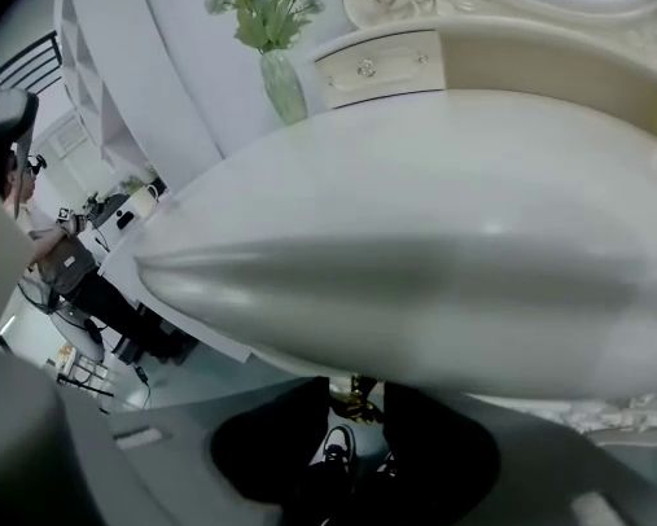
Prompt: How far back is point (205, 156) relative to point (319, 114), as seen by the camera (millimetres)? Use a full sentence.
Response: The offset in depth of point (205, 156) relative to point (319, 114) is 396mm.

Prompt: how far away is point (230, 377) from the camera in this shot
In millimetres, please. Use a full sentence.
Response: Measured from the camera, point (230, 377) is 935mm away.

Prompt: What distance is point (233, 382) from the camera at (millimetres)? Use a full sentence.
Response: Looking through the camera, point (233, 382) is about 909mm away.

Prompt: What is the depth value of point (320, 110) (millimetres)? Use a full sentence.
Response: From the viewpoint of this photo, point (320, 110) is 306mm away.

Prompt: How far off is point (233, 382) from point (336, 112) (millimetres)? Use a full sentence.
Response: Measured in 3D, the distance from point (336, 112) to point (233, 382) is 1195mm.

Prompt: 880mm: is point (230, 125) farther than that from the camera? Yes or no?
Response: no

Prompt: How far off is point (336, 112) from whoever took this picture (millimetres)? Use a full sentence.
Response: Point (336, 112) sits 261mm from the camera.

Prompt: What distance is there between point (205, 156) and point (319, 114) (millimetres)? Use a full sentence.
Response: Going straight from point (205, 156) to point (319, 114) covers 641mm.

